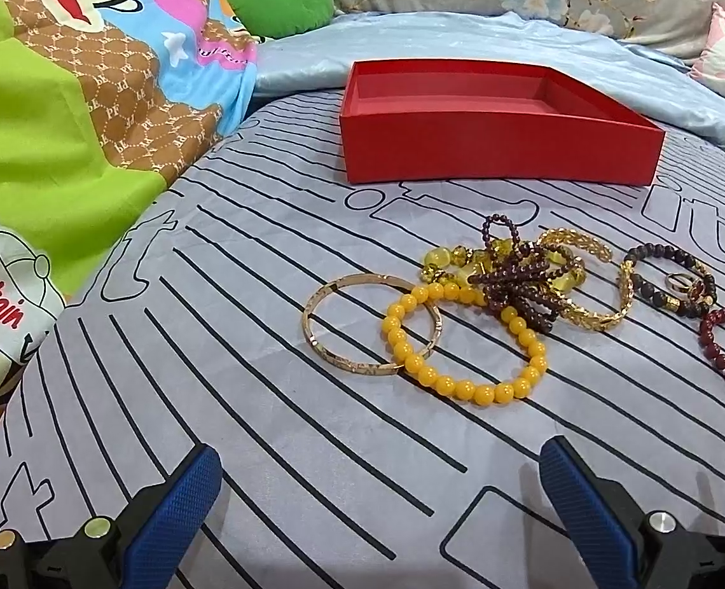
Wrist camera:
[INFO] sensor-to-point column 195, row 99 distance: 414 millimetres.
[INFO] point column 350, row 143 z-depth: 242 millimetres.
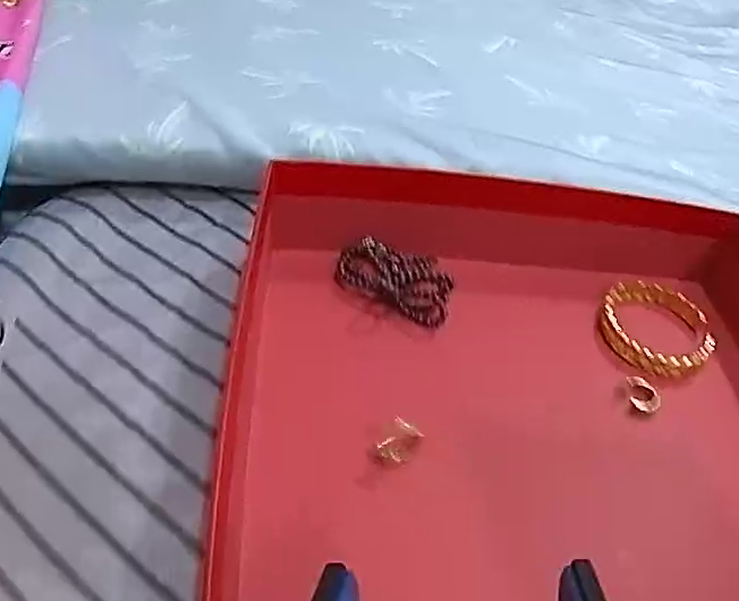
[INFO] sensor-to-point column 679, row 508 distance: 236 millimetres.
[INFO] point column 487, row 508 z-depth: 231 millimetres.
